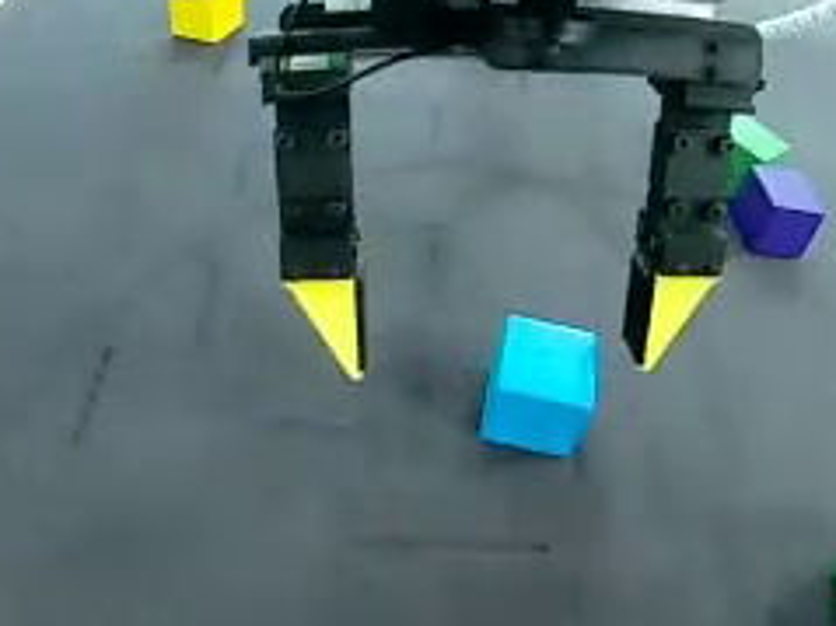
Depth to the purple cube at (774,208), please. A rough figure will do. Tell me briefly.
From the viewpoint of this photo, the purple cube at (774,208) is 30 cm away.

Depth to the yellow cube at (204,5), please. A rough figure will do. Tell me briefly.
From the viewpoint of this photo, the yellow cube at (204,5) is 34 cm away.

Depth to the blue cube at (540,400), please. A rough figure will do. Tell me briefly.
From the viewpoint of this photo, the blue cube at (540,400) is 22 cm away.

